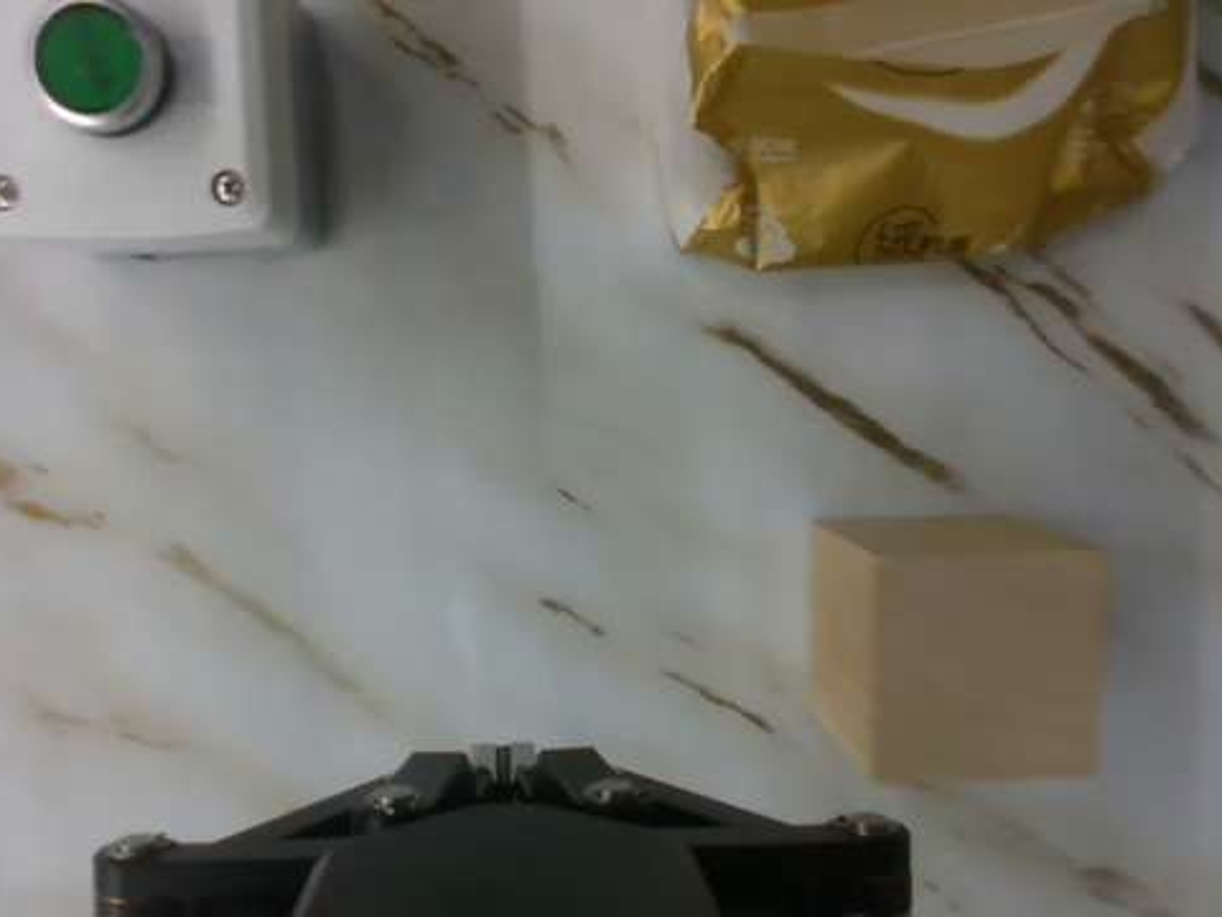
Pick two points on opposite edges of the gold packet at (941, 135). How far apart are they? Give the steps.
Actual size ≈ 14.2 cm
Edge pixels: (655, 135), (1195, 135)
Apparent size = 1195 − 655 = 540 px
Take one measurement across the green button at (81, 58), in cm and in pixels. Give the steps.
Actual size ≈ 2.3 cm
Edge pixels: (36, 58), (143, 58)
Apparent size = 143 − 36 = 107 px
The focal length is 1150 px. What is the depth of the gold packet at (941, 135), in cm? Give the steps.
Distance = focal length × actual size ÷ apparent size = 1150 × 14.2 ÷ 540 = 30.2 cm
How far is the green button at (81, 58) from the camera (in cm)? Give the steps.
Distance = focal length × actual size ÷ apparent size = 1150 × 2.3 ÷ 107 = 24.7 cm
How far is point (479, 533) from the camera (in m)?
0.345
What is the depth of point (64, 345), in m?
0.339
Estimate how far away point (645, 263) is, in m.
0.338
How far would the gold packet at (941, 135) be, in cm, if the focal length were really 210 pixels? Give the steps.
Distance = focal length × actual size ÷ apparent size = 210 × 14.2 ÷ 540 = 5.5 cm
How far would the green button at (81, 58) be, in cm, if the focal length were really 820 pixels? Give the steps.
Distance = focal length × actual size ÷ apparent size = 820 × 2.3 ÷ 107 = 17.6 cm
